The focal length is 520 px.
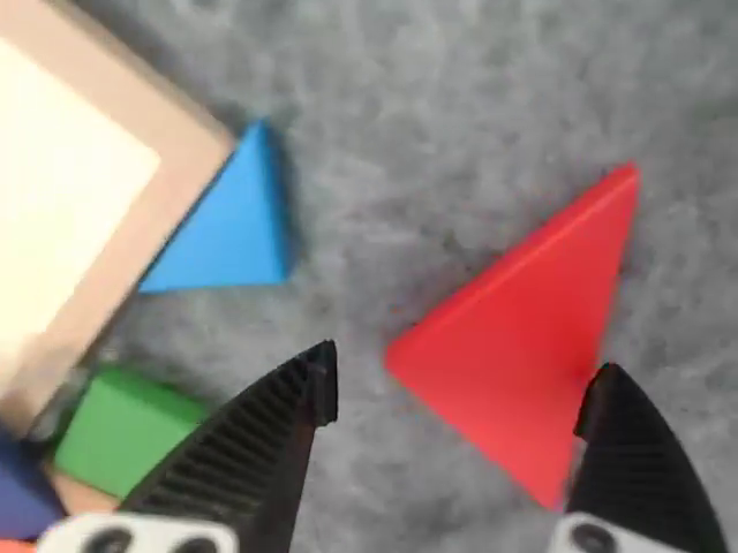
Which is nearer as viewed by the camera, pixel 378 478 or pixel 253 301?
pixel 253 301

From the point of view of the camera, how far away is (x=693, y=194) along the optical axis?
11.2 centimetres

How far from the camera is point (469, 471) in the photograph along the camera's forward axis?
5.69 inches

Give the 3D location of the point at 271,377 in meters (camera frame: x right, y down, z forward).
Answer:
(-0.019, 0.022, 0.107)

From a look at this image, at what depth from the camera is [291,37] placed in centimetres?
10.0

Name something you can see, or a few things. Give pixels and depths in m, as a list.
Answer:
- blue triangle [230, 225]: 0.107 m
- red triangle [525, 335]: 0.117 m

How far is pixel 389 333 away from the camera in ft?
0.416

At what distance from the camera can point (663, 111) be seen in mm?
105

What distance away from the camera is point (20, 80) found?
0.325ft

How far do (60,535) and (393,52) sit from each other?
0.095 metres

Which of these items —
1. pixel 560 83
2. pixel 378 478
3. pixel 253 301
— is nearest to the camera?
pixel 560 83

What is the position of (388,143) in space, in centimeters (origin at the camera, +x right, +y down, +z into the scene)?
(0.5, -2.6, 10.8)

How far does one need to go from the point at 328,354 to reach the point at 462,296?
0.033 metres

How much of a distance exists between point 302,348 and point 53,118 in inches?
2.84

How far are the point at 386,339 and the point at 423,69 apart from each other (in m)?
0.062

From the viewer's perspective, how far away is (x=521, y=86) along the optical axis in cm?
10.3

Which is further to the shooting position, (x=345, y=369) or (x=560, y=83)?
(x=345, y=369)

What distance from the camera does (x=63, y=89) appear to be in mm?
97
